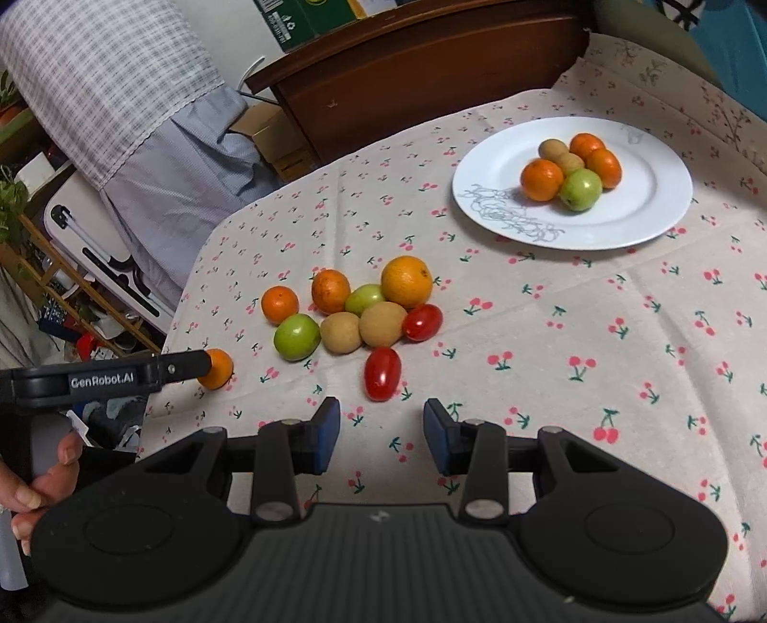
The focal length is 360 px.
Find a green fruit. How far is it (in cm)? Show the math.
Position in the image: (296, 338)
Edges: (280, 354), (314, 320)
Apparent span = sqrt((314 - 280)^2 + (354 - 320)^2) = 48 px
Real span: about 3.3 cm
Depth = focal length * real span / apparent span = 360 * 3.3 / 48 = 24.8 cm
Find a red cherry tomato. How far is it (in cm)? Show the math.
Position in the image: (382, 366)
Edges: (379, 401), (384, 347)
Apparent span = sqrt((384 - 379)^2 + (401 - 347)^2) = 54 px
Real span: about 3.0 cm
Depth = focal length * real span / apparent span = 360 * 3.0 / 54 = 20.0 cm
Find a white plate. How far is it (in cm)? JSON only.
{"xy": [651, 200], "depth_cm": 19.3}
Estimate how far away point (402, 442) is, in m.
0.178
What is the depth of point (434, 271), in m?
0.247
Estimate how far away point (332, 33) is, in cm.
33.3
